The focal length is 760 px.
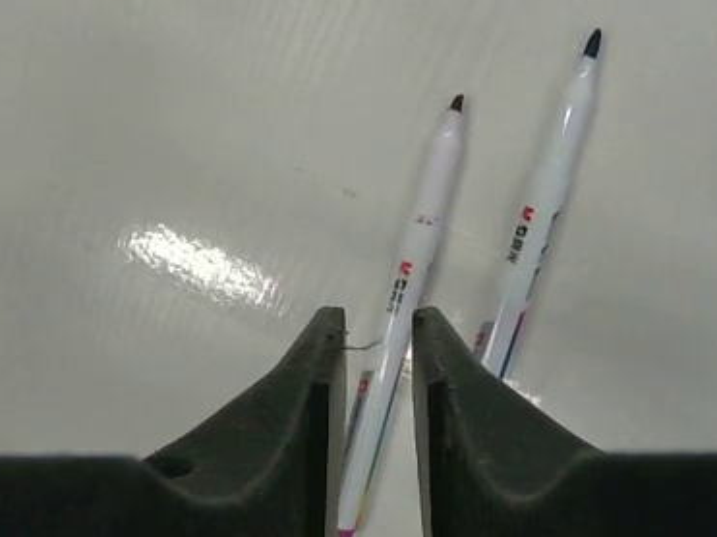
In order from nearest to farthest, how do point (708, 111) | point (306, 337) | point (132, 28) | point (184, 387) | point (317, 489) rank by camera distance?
point (317, 489)
point (306, 337)
point (708, 111)
point (132, 28)
point (184, 387)

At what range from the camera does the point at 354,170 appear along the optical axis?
20.0 cm

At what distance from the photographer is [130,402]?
0.757ft

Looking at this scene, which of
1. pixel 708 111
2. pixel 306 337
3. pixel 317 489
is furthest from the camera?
pixel 708 111

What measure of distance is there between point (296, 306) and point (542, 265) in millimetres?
68

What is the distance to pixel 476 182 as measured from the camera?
0.195 metres

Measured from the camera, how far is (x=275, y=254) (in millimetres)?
210

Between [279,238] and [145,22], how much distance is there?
0.067 meters

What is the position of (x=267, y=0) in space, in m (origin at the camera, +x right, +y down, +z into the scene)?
(-0.023, -0.069, 0.193)

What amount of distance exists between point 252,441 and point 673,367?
148 millimetres

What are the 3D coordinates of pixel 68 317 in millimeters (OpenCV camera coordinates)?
(-86, 14, 227)

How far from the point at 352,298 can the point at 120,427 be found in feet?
0.278

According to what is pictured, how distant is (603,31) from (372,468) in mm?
132

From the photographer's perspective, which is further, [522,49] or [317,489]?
[522,49]

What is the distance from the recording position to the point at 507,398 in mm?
97

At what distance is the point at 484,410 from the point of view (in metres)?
0.092

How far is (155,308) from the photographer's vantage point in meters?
0.221

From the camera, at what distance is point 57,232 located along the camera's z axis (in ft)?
0.725

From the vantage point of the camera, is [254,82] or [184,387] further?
[184,387]

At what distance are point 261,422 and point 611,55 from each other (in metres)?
0.136

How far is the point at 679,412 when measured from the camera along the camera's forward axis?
200 mm

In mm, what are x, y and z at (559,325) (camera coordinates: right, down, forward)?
(53, 15, 200)

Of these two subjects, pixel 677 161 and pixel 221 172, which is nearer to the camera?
pixel 677 161
